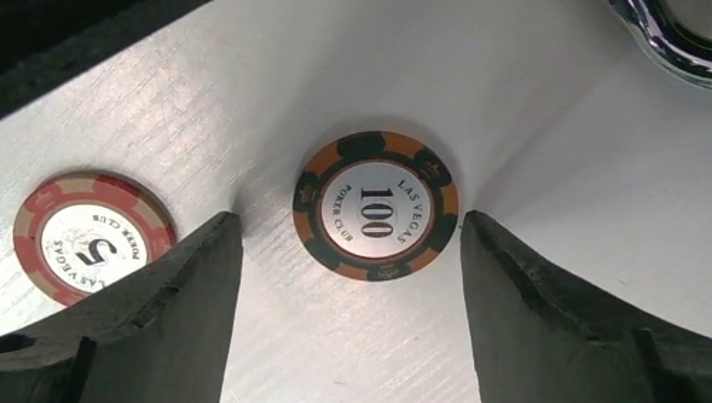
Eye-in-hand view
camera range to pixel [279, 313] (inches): 6.5
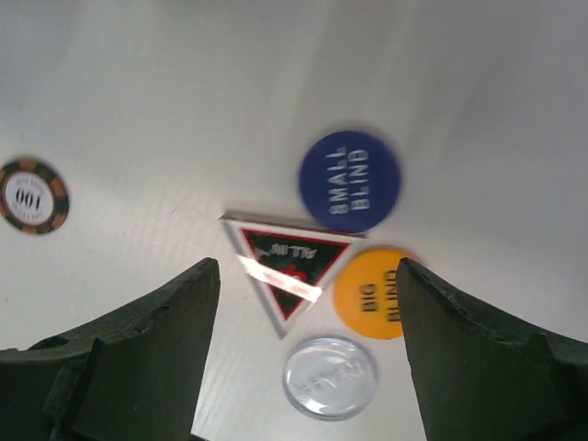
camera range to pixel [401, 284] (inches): 5.5
